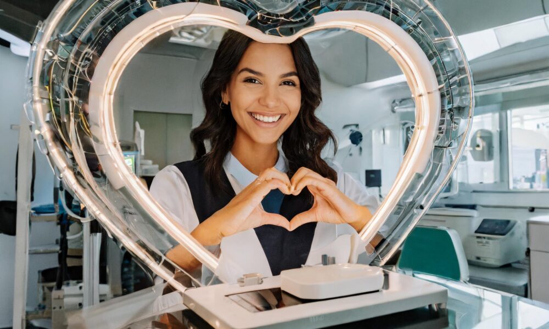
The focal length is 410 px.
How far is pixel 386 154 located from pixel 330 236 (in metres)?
0.25

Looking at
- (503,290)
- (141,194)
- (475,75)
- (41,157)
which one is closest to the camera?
(141,194)

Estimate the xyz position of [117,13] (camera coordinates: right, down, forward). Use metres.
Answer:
(-0.27, -0.26, 0.69)

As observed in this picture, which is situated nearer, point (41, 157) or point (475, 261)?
point (41, 157)

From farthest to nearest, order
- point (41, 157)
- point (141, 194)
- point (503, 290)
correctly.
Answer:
point (503, 290) → point (41, 157) → point (141, 194)

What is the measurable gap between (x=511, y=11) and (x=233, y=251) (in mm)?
2268

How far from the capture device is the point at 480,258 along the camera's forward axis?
2.84m

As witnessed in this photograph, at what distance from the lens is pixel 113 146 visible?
72 centimetres

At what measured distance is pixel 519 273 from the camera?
2727 mm

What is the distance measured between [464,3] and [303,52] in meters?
1.66

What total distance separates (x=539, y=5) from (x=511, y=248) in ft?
5.09

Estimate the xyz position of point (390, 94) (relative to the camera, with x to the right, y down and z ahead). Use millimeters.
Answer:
(281, -170, 987)

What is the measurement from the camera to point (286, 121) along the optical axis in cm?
89

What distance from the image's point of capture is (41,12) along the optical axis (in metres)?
0.91

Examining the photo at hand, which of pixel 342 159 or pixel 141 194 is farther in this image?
pixel 342 159

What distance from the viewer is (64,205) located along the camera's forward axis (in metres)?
0.79

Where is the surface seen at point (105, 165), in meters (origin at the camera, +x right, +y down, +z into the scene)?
(-0.30, 0.00, 0.71)

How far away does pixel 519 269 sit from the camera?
2.81 m

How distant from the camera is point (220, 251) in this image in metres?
0.82

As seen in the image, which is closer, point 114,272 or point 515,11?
point 114,272

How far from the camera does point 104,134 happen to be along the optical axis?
714mm

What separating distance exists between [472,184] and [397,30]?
235 centimetres

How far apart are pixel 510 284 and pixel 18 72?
2.78 m
